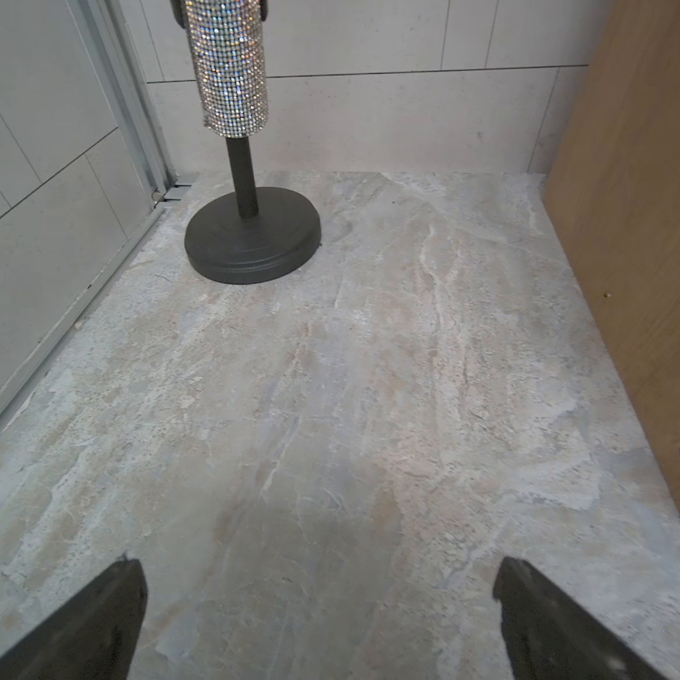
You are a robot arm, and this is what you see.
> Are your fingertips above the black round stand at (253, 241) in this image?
no
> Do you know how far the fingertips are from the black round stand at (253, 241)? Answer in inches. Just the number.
9.5
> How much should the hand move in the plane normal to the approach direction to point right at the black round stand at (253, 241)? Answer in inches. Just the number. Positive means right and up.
(-2.2, 1.0)
